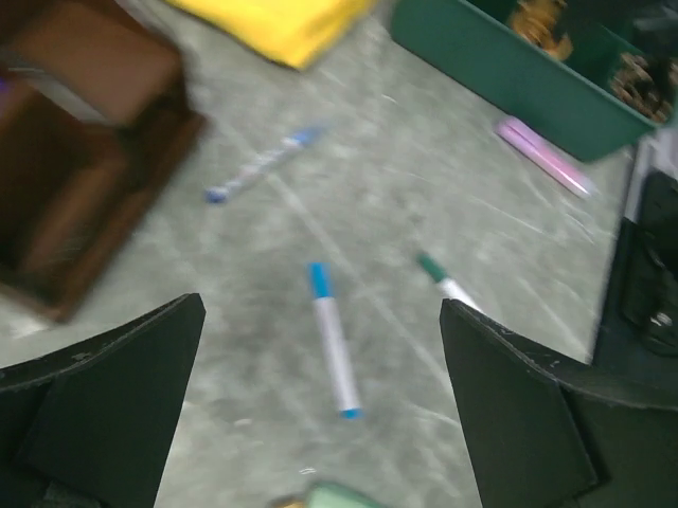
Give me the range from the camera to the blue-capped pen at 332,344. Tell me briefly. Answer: 12.8 inches, roughly.
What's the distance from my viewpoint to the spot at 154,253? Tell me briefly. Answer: Somewhere near 12.5 inches.
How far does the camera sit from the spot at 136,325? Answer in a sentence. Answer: It's about 4.4 inches away.
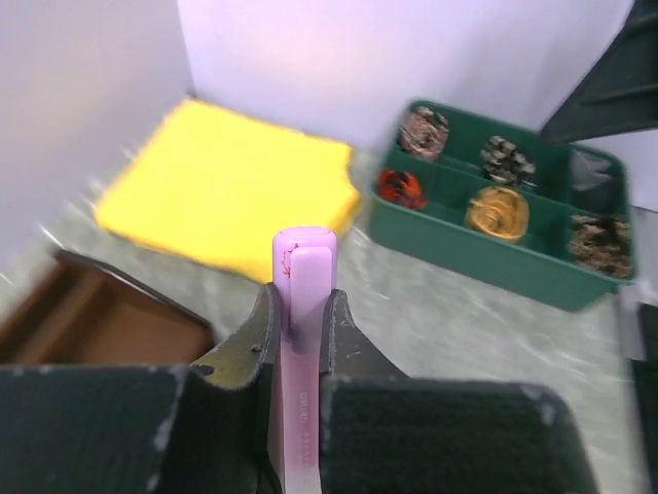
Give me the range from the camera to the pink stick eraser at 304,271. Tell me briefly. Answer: 5.4 inches, roughly.
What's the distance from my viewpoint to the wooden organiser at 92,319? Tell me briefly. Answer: Somewhere near 12.3 inches.
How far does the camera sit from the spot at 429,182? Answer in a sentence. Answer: It's about 21.7 inches away.
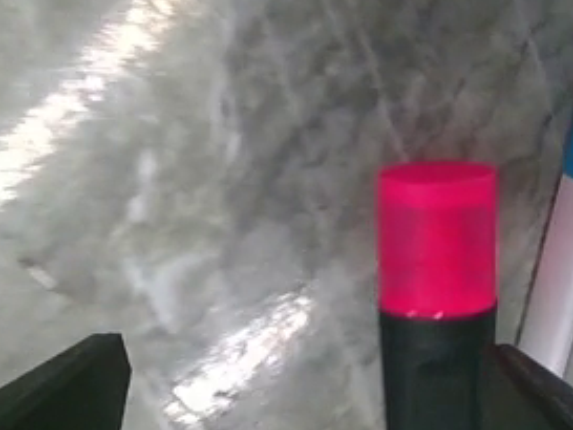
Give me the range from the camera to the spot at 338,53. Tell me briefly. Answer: 7.2 inches, roughly.
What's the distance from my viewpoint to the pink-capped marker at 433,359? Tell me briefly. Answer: Somewhere near 7.3 inches.
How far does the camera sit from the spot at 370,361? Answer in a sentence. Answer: It's about 8.2 inches away.
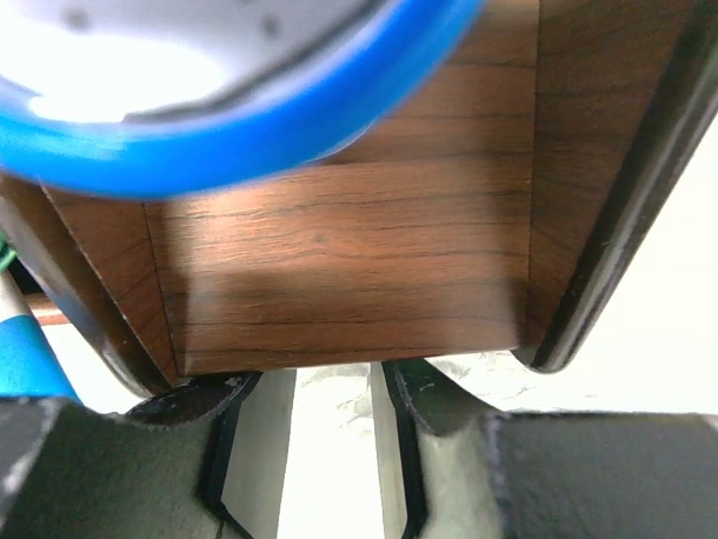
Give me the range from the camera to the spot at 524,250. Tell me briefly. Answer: 3.4 inches, roughly.
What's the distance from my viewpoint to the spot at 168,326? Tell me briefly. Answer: Somewhere near 3.3 inches.
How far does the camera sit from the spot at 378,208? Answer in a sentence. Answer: It's about 3.2 inches away.
